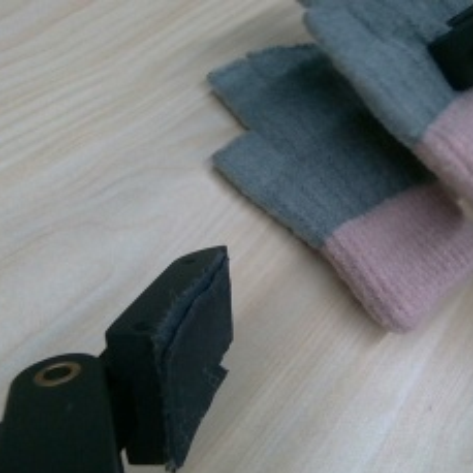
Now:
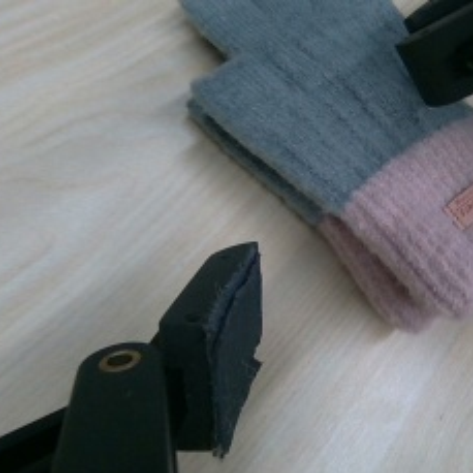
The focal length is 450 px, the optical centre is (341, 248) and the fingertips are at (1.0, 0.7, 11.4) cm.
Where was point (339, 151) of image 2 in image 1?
[322, 204]
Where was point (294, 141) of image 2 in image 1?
[287, 197]
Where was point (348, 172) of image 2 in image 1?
[328, 218]
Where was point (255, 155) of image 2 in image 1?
[259, 204]
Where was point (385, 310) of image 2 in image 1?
[378, 315]
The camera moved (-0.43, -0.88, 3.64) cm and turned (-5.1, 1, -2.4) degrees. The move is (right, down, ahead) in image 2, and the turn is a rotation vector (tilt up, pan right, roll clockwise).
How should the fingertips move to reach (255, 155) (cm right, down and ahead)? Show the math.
In image 1: (259, 204)
Lens distortion: small
Without the rotation = (259, 204) rotated by (5.1, -1, 2.4) degrees = (253, 159)
Parallax in y = 159 - 155 = 4 px, too small to triangulate
Depth by eye ~ 16.3 cm
Right of the camera = (x - centre x) * depth / focal length = (255 - 341) * 16.3 / 450 = -3.1 cm
Down from the camera = (y - centre y) * depth / focal length = (155 - 248) * 16.3 / 450 = -3.4 cm
Offset = (right, down, depth) - fingertips = (-3.1, -3.4, 16.3) - (1.0, 0.7, 11.4) = (-4.1, -4.1, 4.9) cm
Is that point where the fingertips would close? no
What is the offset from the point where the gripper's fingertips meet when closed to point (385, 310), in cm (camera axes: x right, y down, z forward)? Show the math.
In image 1: (378, 315)
Lens distortion: small
Without the rotation = (378, 315) rotated by (5.1, -1, 2.4) degrees = (368, 276)
Parallax in y = 276 - 310 = -34 px
Pixels from centre = 276 - 248 = 28 px
Depth = (focal length * move down - pixels from centre * move ahead) / parallax = (450 * (-0.88) - 28 * 3.64) / (-34) = (-396 - 101.92) / (-34) = -497.92 / (-34) = 14.6 cm
Right of the camera = (x - centre x) * depth / focal length = (385 - 341) * 14.6 / 450 = 1.4 cm
Down from the camera = (y - centre y) * depth / focal length = (310 - 248) * 14.6 / 450 = 2.0 cm
Offset = (right, down, depth) - fingertips = (1.4, 2.0, 14.6) - (1.0, 0.7, 11.4) = (0.4, 1.3, 3.2) cm
Is that point where the fingertips would close? no
